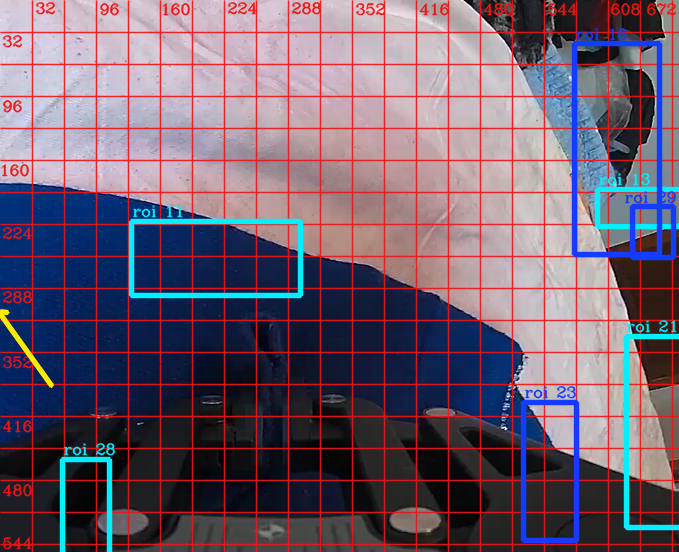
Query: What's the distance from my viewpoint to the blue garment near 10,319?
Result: approx. 11.4 cm
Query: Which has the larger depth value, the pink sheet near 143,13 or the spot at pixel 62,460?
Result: the pink sheet near 143,13
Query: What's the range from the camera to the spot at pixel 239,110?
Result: approx. 18.5 cm
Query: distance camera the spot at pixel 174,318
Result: approx. 15.0 cm
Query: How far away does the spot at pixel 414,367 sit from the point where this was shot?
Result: approx. 22.8 cm
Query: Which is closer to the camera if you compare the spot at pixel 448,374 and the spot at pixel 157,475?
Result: the spot at pixel 157,475
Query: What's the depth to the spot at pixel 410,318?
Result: approx. 23.1 cm
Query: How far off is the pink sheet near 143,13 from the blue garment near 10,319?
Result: approx. 13.4 cm
